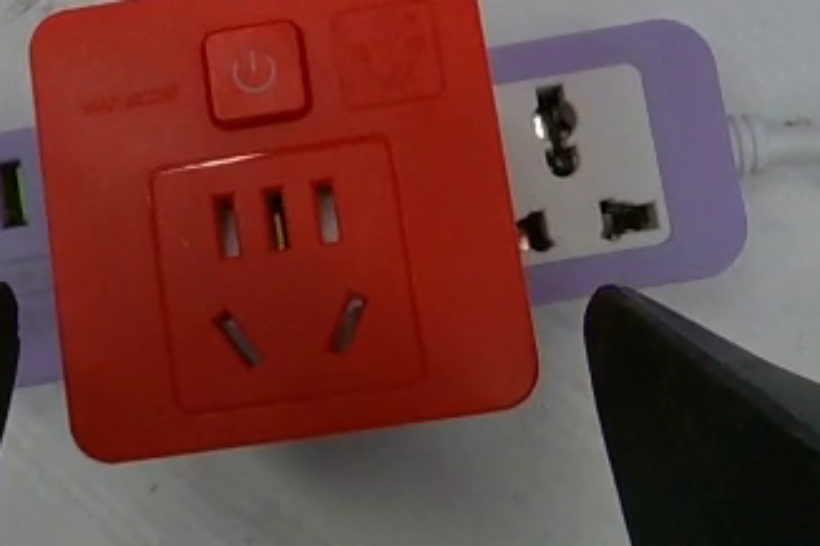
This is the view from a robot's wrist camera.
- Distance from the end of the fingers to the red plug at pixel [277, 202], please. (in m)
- 0.028 meters.
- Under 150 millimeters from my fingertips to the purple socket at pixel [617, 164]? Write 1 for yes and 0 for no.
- 1
